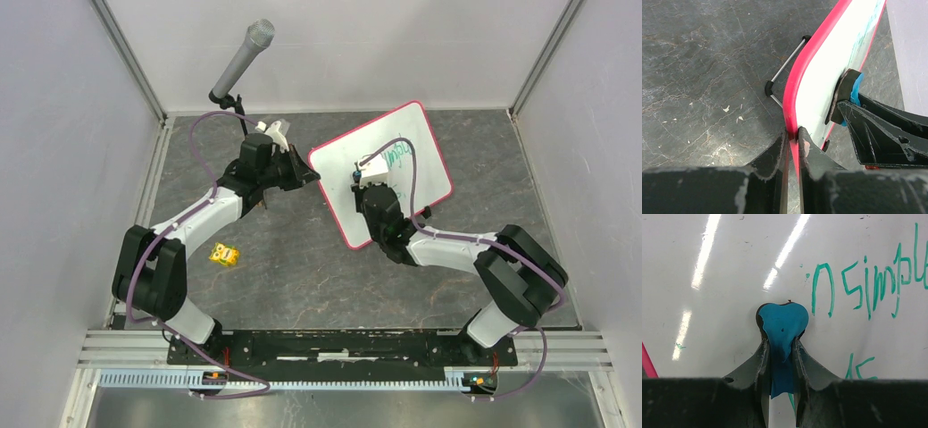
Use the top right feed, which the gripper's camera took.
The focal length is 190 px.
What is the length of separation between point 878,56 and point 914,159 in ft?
1.514

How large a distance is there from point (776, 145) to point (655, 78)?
0.659ft

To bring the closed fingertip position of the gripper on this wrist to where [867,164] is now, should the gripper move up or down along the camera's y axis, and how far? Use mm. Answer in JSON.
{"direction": "down", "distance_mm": 48}

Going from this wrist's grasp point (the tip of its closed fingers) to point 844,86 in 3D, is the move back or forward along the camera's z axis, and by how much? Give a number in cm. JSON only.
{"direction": "forward", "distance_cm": 6.0}

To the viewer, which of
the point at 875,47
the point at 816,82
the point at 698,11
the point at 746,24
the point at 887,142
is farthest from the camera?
the point at 875,47

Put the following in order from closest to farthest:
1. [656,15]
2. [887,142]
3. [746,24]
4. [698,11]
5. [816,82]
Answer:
[816,82] → [887,142] → [656,15] → [698,11] → [746,24]

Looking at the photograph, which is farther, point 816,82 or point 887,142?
point 887,142

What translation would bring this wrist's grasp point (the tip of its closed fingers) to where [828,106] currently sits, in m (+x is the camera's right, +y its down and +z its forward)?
(0.041, -0.019, 0.062)

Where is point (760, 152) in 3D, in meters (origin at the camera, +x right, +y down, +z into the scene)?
(-0.039, 0.073, 0.309)

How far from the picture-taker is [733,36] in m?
0.290

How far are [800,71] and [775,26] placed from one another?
0.872 feet

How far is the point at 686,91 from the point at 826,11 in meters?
0.336

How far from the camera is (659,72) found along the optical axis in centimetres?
23.4

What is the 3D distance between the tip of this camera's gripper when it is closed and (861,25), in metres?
0.123

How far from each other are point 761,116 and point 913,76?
1.937 feet

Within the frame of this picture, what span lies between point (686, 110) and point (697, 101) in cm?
1.8

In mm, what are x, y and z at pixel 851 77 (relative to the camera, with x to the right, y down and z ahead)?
(74, -32, 209)

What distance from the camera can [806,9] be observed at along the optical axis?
1.257ft

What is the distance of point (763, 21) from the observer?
12.65 inches

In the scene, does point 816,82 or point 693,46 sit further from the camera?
point 693,46

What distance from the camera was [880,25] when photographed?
1.870 ft

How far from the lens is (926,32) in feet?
1.880

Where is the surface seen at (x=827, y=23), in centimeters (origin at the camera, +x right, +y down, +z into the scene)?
(2.5, -4.8, 11.0)

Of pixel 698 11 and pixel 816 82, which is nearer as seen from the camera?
pixel 816 82

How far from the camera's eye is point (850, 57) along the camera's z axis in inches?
7.84

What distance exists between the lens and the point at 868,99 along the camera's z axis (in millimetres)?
220

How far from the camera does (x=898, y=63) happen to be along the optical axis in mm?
641
